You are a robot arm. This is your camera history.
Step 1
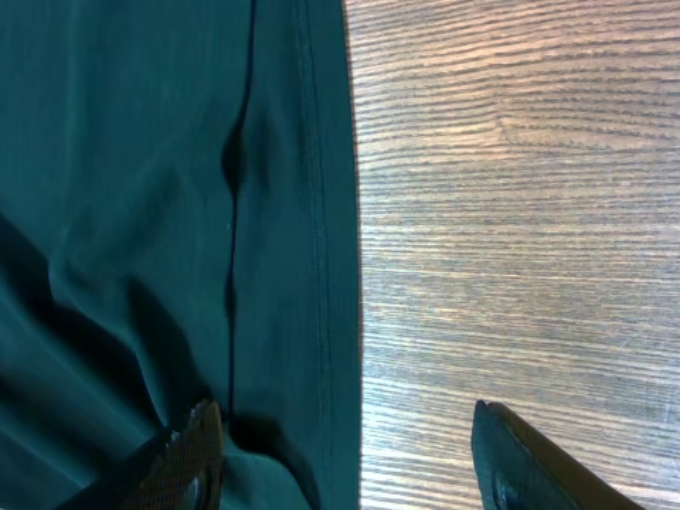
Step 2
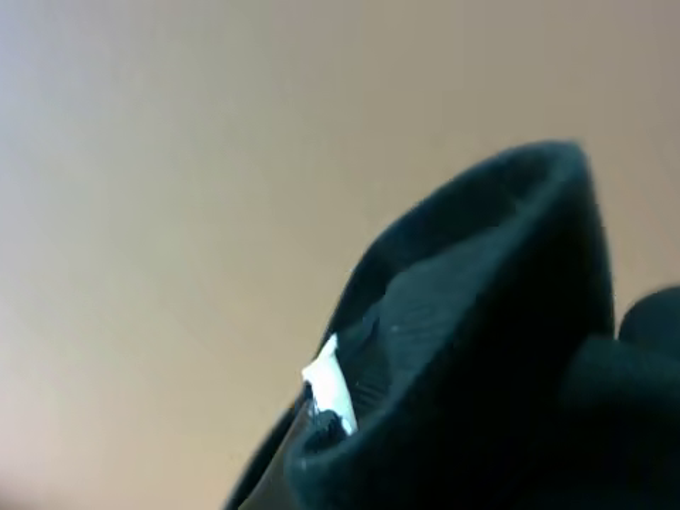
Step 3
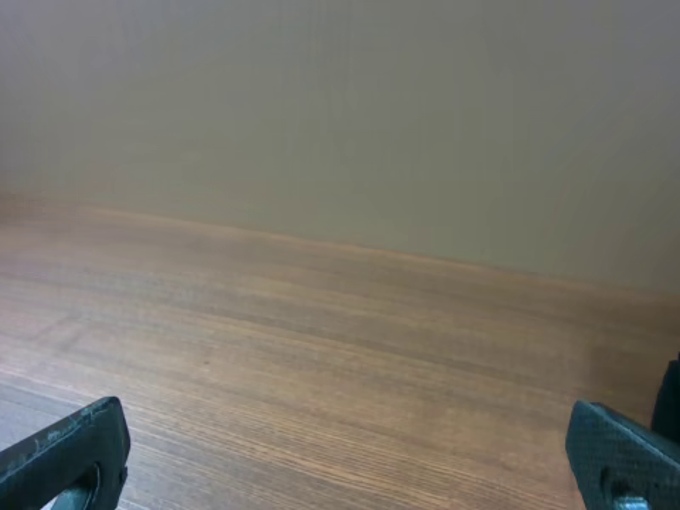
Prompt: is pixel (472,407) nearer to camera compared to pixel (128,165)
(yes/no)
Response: yes

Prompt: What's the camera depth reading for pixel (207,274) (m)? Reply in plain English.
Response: Looks like 0.57 metres.

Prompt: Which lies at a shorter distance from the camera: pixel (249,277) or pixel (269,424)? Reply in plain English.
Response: Pixel (269,424) is closer to the camera.

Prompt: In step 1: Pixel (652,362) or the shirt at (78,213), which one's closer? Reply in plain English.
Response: Pretty sure it's pixel (652,362).

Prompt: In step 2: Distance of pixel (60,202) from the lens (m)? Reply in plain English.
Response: Roughly 0.42 metres from the viewpoint.

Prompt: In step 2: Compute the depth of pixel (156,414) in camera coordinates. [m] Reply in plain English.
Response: Maybe 0.57 metres.

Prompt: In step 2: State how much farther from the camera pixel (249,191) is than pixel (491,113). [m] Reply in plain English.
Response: Around 0.08 metres, I think.

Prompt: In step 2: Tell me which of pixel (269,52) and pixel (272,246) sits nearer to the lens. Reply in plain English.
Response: pixel (269,52)

